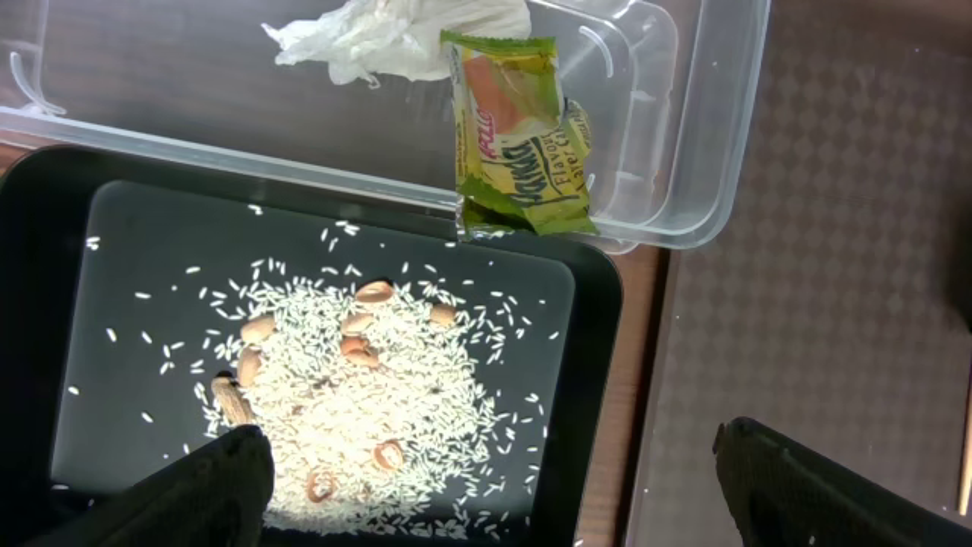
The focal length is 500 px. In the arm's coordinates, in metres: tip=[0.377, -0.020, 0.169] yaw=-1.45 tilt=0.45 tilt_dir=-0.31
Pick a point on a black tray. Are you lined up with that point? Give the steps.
Black tray: pixel (170, 218)
Going straight down, the gripper lands at: (422, 321)
Offset right in the image ≈ -0.122 m
Offset up in the image ≈ 0.053 m
Image right, in the arm's axes = (cos(yaw), sin(yaw)) = (cos(-1.45), sin(-1.45)) = (0.121, -0.993)
Image up, in the arm's axes = (-sin(yaw), cos(yaw)) = (0.993, 0.121)
Move = offset right × image right + offset up × image up = -0.122 × (0.121, -0.993) + 0.053 × (0.993, 0.121) = (0.038, 0.128) m
Goal = tip + move = (0.377, -0.020) + (0.038, 0.128) = (0.415, 0.108) m
Length of the move = √(0.038² + 0.128²) = 0.134 m
Lined up (within 0.02 m)? 0.134 ≥ 0.02, so no
